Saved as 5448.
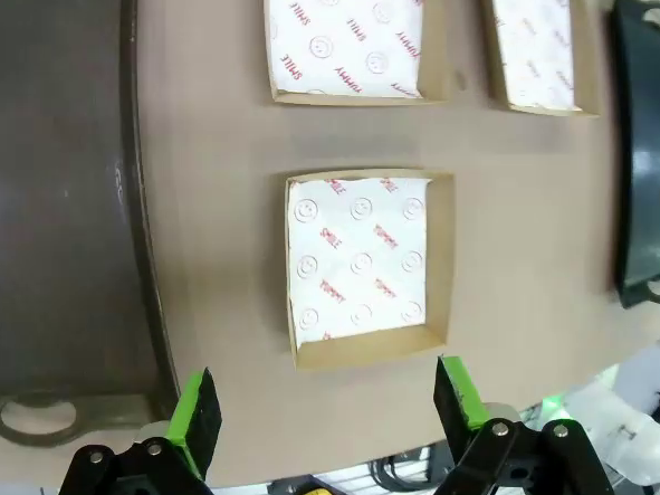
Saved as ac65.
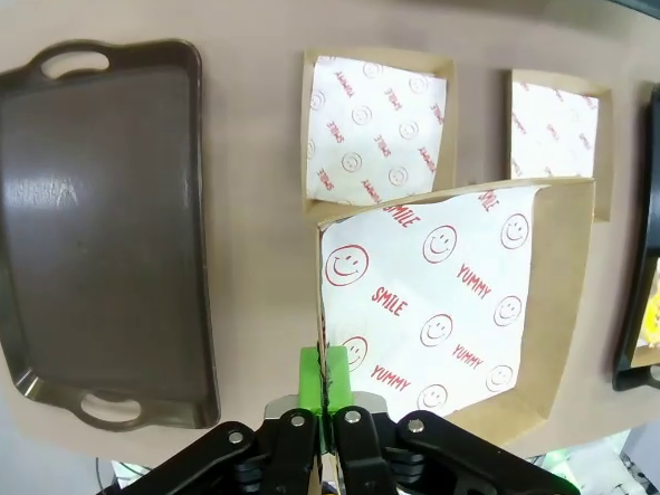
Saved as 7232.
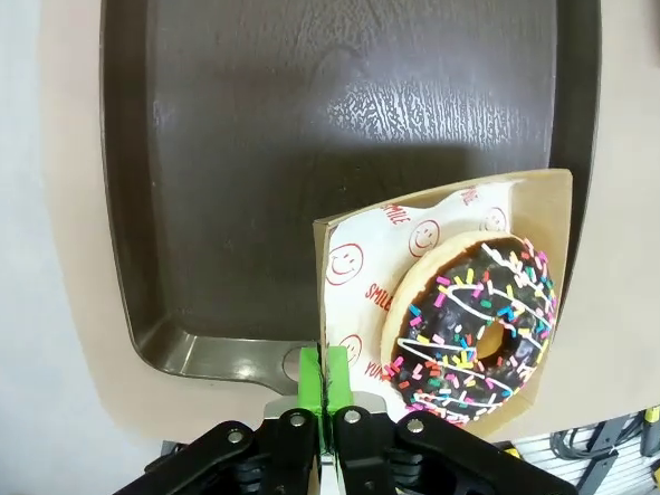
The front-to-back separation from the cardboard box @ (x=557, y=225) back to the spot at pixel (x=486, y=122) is 4 centimetres.
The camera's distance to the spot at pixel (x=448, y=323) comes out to 16 centimetres.
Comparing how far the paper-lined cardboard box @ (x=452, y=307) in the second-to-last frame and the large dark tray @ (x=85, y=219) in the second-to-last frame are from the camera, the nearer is the paper-lined cardboard box.
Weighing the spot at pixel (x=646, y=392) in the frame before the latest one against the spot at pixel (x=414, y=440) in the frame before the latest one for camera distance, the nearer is the spot at pixel (x=414, y=440) in the frame before the latest one.
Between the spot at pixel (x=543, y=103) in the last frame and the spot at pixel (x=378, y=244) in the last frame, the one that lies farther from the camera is the spot at pixel (x=543, y=103) in the last frame.
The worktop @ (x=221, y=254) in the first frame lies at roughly 29 centimetres from the camera.
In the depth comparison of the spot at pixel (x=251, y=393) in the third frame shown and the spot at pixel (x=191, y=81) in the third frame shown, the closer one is the spot at pixel (x=191, y=81) in the third frame shown.
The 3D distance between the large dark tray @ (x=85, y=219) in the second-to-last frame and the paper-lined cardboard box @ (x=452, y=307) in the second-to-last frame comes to 36 centimetres.
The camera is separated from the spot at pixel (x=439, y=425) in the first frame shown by 39 centimetres.
